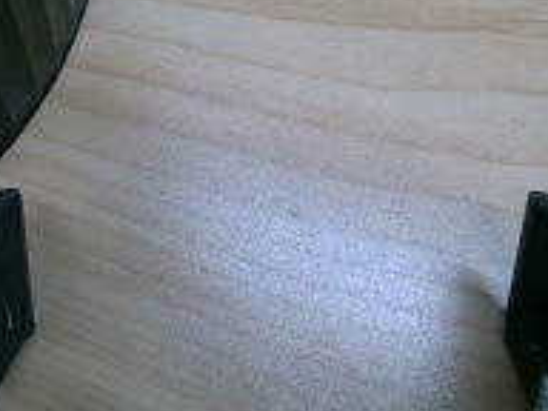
If I'm looking through this camera, how far away is the point at column 503, row 21?
A. 1.5 inches B. 5.4 inches C. 2.8 inches
B
How much is the distance from the point at column 346, row 235 to the point at column 503, row 21?
A. 1.3 inches B. 4.9 inches C. 2.5 inches
C
Depth estimate for the point at column 298, row 235, please.
A. 4.3 inches B. 1.3 inches C. 2.4 inches
A
i need the depth for the point at column 375, row 81
A. 3.2 inches B. 5.0 inches C. 7.8 inches
B
If I'm looking through this camera, how far away is the point at column 201, row 64?
A. 10.7 inches B. 7.3 inches C. 4.9 inches D. 15.8 inches
C
